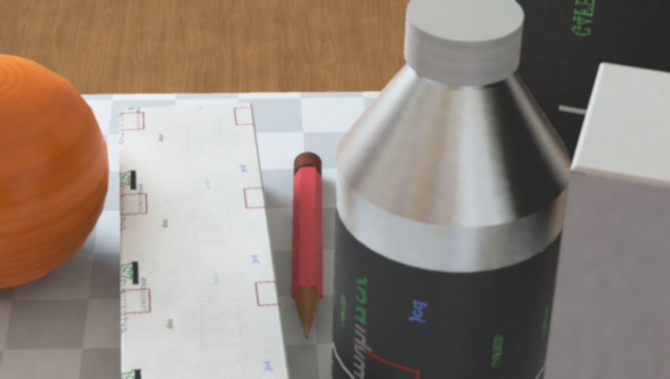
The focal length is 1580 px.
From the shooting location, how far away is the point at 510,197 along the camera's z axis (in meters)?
0.41

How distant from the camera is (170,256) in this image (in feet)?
1.64

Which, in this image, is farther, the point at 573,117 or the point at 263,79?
the point at 263,79

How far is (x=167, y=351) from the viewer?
1.518 feet

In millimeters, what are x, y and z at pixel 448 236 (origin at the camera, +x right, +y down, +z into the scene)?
(29, 12, 405)

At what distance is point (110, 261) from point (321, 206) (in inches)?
3.13

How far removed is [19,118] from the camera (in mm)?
501

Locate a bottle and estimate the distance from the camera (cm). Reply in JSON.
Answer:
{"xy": [449, 208], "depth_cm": 40.3}

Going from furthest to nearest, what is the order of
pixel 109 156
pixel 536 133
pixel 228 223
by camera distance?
pixel 109 156
pixel 228 223
pixel 536 133

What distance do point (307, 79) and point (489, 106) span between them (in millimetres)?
1523

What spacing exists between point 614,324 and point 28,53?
1.72 m

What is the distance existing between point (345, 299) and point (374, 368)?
2.1 cm

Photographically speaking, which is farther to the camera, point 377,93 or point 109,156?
point 377,93

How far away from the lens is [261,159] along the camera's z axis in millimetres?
609

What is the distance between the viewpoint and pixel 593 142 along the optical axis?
0.960ft

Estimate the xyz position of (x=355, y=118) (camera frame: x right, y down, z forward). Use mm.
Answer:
(8, -29, 634)

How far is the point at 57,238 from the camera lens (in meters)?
0.51

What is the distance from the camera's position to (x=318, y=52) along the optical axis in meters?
1.97
